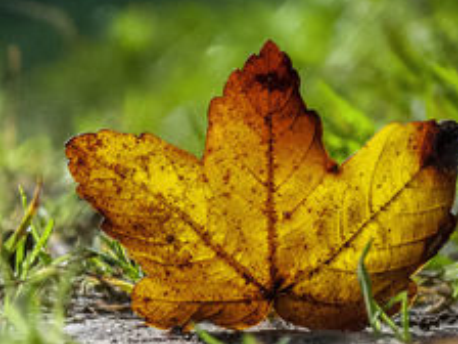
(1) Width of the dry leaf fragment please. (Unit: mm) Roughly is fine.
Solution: 75 mm
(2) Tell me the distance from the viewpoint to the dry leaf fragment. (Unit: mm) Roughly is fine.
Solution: 192 mm
